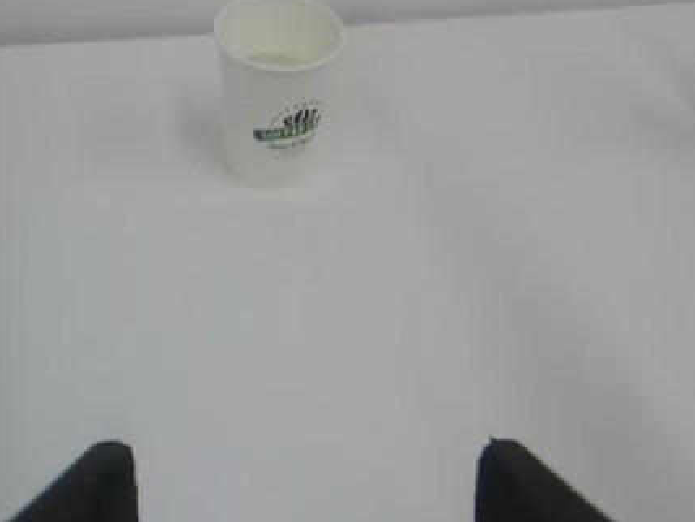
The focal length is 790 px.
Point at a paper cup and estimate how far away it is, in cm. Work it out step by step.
Location: (279, 41)
Edge pixels: (222, 90), (328, 90)
Size in the image = 328 - 222 = 106 px
Physical size ≈ 6.8 cm
Depth = focal length × physical size / size in the image = 790 × 6.8 / 106 = 50.7 cm
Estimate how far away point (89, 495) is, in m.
0.10
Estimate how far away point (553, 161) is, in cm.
63.2
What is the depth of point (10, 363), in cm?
46.7
